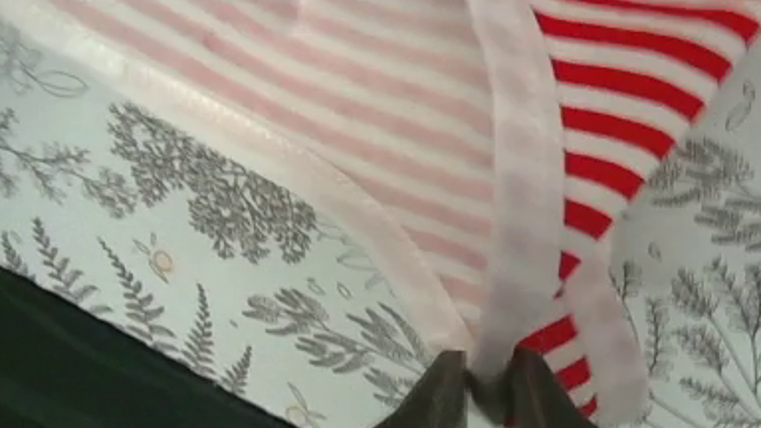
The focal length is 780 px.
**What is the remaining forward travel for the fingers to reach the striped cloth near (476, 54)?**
To be level with the striped cloth near (476, 54), the gripper must still advance 8.0 cm.

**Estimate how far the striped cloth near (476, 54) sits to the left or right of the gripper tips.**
The lateral shift required before the jaws line up with the striped cloth near (476, 54) is 0.4 cm to the left.

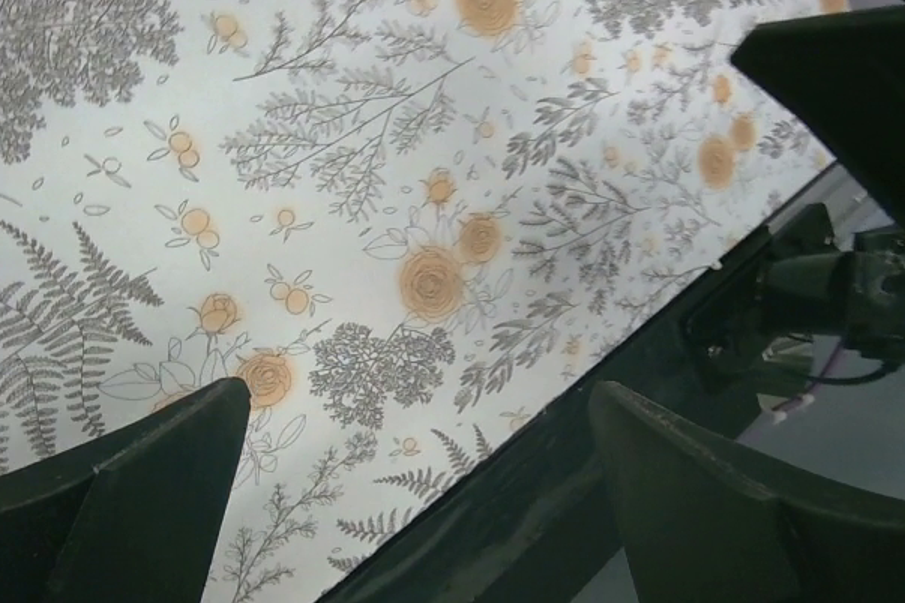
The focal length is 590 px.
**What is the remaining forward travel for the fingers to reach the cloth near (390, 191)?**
To be level with the cloth near (390, 191), the gripper must still advance 17.7 cm.

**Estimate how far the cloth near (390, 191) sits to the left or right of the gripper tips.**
The lateral shift required before the jaws line up with the cloth near (390, 191) is 1.7 cm to the left.

